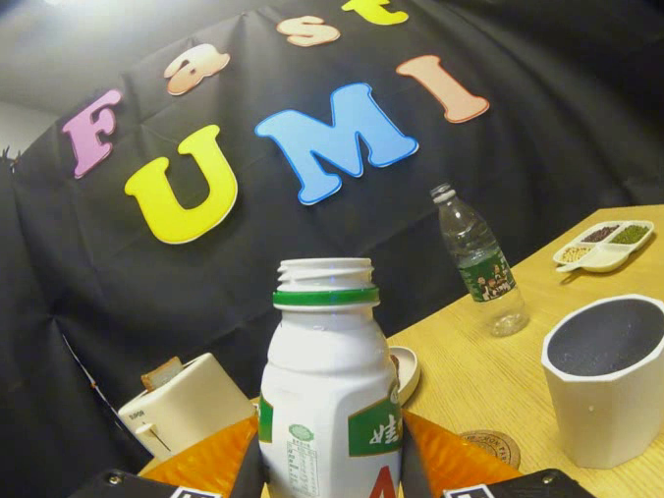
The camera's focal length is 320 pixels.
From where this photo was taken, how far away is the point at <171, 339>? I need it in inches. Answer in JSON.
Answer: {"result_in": 29.0}
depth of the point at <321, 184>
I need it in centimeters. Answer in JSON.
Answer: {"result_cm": 78.3}
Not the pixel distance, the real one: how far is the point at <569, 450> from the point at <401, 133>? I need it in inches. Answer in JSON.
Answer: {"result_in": 33.0}
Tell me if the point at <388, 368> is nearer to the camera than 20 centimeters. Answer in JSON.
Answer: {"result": true}
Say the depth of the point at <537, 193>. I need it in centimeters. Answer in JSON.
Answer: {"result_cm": 76.8}
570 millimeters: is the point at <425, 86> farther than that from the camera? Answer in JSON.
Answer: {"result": true}
